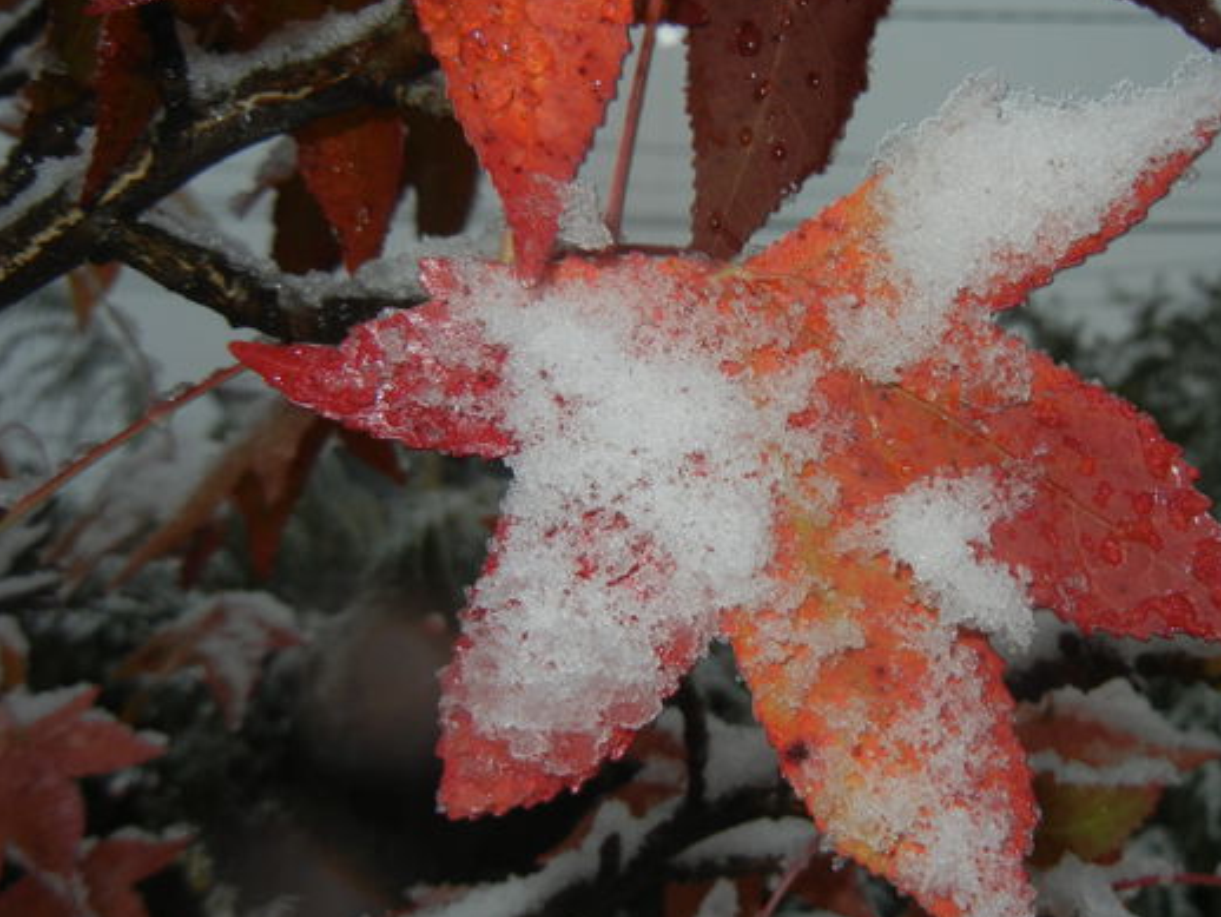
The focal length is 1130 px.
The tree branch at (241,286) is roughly 0.009 metres across.
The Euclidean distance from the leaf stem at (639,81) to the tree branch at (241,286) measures 0.061 metres.
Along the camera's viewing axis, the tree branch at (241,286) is 0.150 metres out.
